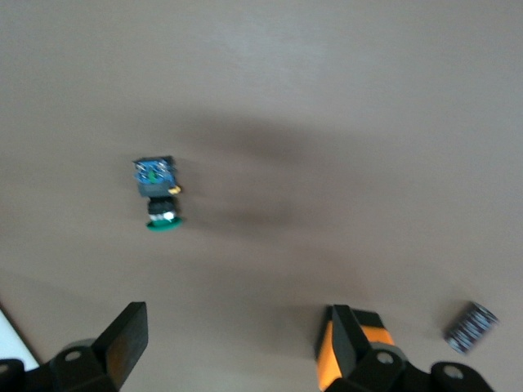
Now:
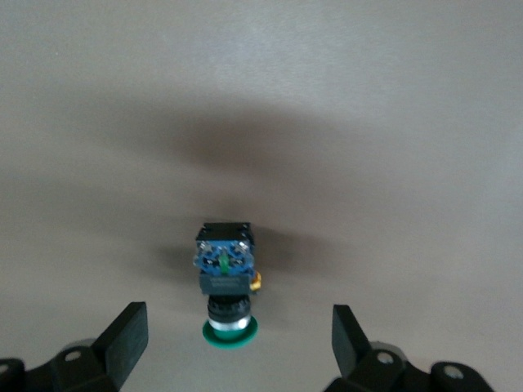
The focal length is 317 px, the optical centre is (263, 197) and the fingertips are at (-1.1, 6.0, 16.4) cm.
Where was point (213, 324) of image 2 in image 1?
[151, 217]
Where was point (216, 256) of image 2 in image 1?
[147, 172]
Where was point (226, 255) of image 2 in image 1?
[152, 171]
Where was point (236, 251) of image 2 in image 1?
[158, 168]
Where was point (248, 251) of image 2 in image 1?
[166, 168]
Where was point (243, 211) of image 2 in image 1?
[166, 147]
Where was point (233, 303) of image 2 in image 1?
[160, 202]
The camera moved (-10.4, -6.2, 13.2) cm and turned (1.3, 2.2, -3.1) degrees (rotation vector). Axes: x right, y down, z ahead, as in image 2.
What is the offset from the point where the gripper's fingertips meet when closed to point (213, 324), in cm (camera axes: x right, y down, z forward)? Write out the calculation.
Match in image 1: (151, 217)
Lens distortion: small
Without the rotation = (151, 217) rotated by (-1.3, -2.2, 3.1) degrees = (136, 218)
Disparity in y = 218 - 324 = -106 px
Pixels from centre = 218 - 197 = 21 px
Depth = (focal length * move down - pixels from centre * move ahead) / disparity = (317 * (-6.2) - 21 * 13.2) / (-106) = (-1965.4 - 277.2) / (-106) = -2242.6 / (-106) = 21.2 cm
Right of the camera = (x - centre x) * depth / focal length = (213 - 263) * 21.2 / 317 = -3.3 cm
Down from the camera = (y - centre y) * depth / focal length = (324 - 197) * 21.2 / 317 = 8.5 cm
From the fingertips = (right, down, depth) - fingertips = (-3.3, 8.5, 21.2) - (-1.1, 6.0, 16.4) = (-2.2, 2.5, 4.8) cm
Would closing now pinch that exact spot? no
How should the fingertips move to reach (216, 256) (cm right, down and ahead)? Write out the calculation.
Match in image 1: (147, 172)
Lens distortion: small
Without the rotation = (147, 172) rotated by (-1.3, -2.2, 3.1) degrees = (135, 172)
Disparity in y = 172 - 256 = -84 px
Pixels from centre = 172 - 197 = -25 px
Depth = (focal length * move down - pixels from centre * move ahead) / disparity = (317 * (-6.2) - (-25) * 13.2) / (-84) = (-1965.4 - (-330)) / (-84) = -1635.4 / (-84) = 19.5 cm
Right of the camera = (x - centre x) * depth / focal length = (216 - 263) * 19.5 / 317 = -2.9 cm
Down from the camera = (y - centre y) * depth / focal length = (256 - 197) * 19.5 / 317 = 3.6 cm
From the fingertips = (right, down, depth) - fingertips = (-2.9, 3.6, 19.5) - (-1.1, 6.0, 16.4) = (-1.8, -2.4, 3.1) cm
Would closing now pinch that exact spot? no
